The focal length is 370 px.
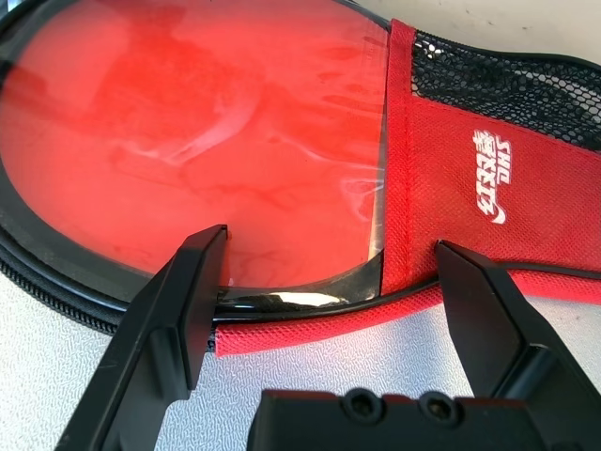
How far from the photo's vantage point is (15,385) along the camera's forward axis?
4.49 inches

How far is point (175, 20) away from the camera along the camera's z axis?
152 millimetres

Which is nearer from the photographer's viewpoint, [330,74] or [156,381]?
[156,381]

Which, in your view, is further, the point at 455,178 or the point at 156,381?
the point at 455,178

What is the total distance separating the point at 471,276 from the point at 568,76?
5.57 inches

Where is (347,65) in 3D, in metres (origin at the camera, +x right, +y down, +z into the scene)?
(0.021, -0.071, 0.160)

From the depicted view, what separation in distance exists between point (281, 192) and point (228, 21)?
82 millimetres

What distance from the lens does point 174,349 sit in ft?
0.258

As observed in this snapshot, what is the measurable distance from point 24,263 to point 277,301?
0.078 metres

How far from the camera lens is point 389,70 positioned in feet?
0.523

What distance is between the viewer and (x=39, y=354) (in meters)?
0.118

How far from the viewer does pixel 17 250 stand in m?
0.114

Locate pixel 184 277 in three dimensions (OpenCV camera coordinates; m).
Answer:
(-0.027, 0.012, 0.088)

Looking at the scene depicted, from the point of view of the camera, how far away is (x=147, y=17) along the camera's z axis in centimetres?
15.0

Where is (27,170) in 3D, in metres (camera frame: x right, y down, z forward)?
(-0.090, -0.019, 0.122)

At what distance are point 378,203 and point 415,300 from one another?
3.7 cm

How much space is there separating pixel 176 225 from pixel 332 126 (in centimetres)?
7.1

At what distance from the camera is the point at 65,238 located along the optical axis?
115 mm

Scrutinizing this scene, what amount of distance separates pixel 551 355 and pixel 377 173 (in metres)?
0.084

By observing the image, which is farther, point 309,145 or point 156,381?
point 309,145

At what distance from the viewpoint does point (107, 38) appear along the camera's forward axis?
0.143 metres
